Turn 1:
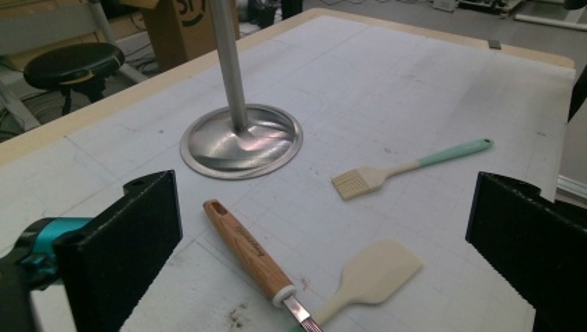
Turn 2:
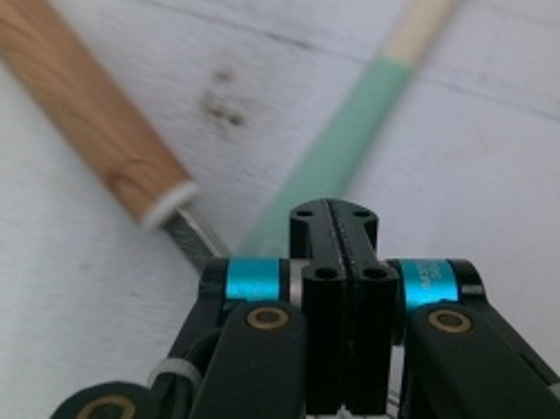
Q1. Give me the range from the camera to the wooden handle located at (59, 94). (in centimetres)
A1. approx. 13.7 cm

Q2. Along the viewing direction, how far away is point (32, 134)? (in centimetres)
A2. approx. 15.3 cm

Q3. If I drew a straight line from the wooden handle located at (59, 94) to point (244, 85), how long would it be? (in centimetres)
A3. approx. 5.3 cm

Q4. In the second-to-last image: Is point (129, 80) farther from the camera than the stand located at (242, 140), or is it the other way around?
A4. point (129, 80)

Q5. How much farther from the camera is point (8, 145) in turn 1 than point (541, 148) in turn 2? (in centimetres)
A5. 22.8 cm

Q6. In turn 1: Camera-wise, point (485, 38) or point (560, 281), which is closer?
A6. point (560, 281)

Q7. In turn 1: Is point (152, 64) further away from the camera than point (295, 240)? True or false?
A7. true

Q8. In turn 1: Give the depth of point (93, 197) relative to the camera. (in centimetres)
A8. approx. 30.5 cm

